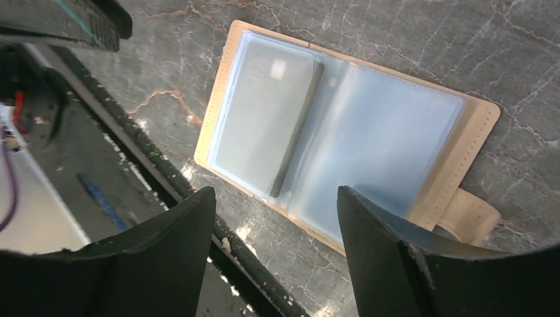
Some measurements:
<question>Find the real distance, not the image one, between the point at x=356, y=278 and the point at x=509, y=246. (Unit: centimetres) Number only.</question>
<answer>7.9</answer>
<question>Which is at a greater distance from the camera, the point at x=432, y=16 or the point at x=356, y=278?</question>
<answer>point at x=432, y=16</answer>
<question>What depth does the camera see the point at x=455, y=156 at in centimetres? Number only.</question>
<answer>13.7</answer>
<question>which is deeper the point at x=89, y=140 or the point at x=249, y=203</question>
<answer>point at x=89, y=140</answer>
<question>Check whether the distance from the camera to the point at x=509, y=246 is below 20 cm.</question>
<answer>Yes.</answer>
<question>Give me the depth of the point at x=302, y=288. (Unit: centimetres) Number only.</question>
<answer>18.8</answer>
